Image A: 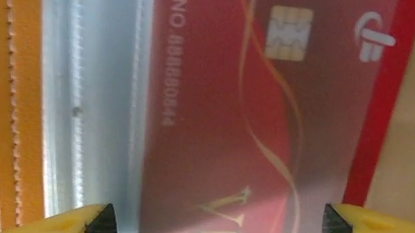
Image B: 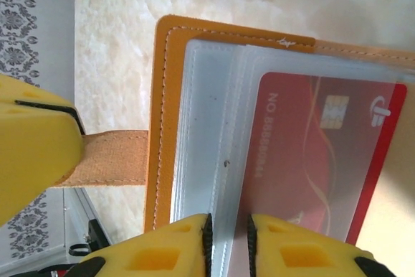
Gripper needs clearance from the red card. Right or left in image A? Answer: Left
